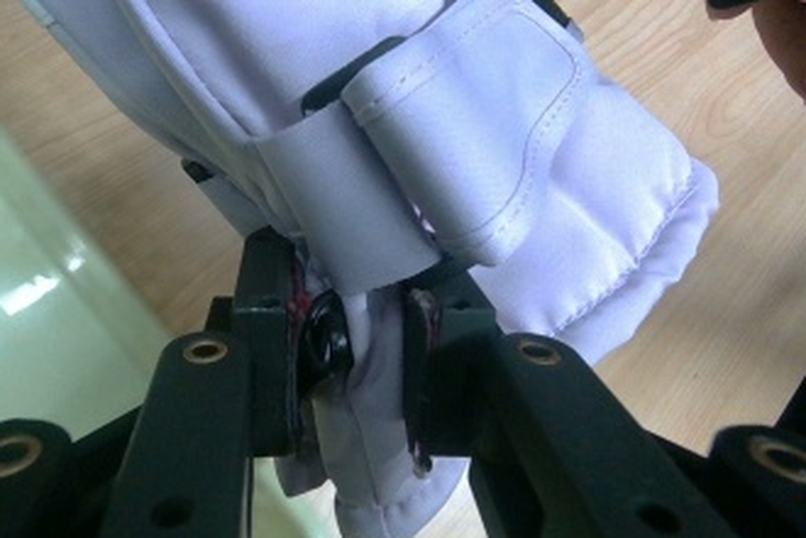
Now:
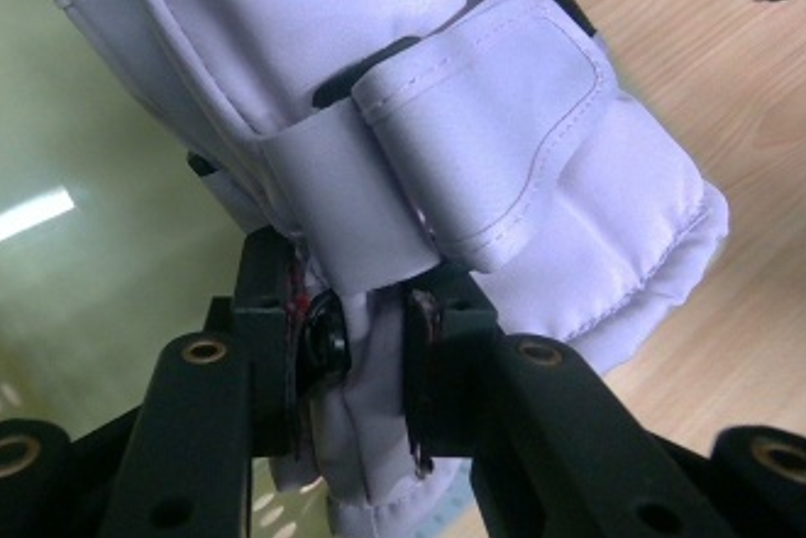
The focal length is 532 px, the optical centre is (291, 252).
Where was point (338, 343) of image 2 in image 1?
moved
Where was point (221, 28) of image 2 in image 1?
moved
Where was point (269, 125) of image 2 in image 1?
moved
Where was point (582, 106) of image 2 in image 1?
moved
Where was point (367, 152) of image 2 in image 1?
moved
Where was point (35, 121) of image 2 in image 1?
out of view
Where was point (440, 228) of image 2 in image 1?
moved
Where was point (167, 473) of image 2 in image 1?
on the gripper
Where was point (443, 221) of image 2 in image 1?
moved
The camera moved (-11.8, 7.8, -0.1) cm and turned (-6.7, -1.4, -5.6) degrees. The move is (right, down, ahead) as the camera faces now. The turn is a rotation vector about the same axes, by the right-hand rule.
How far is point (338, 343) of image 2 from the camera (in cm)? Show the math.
In image 1: it moved, so can't triangulate
Depth ≈ 8.9 cm
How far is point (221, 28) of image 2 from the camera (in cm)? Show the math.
In image 1: it moved, so can't triangulate
Depth ≈ 7.7 cm
